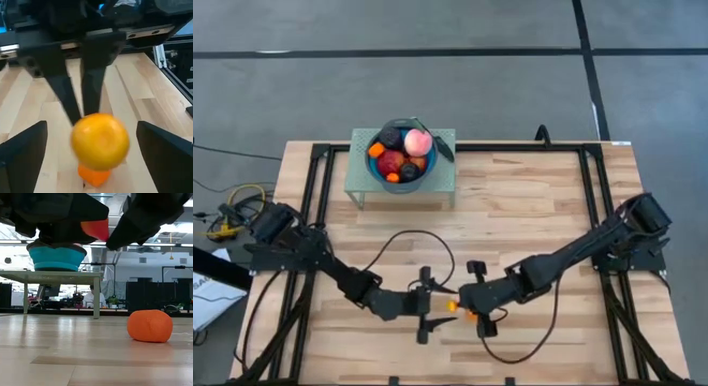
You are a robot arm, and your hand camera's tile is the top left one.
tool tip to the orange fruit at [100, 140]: 0.008 m
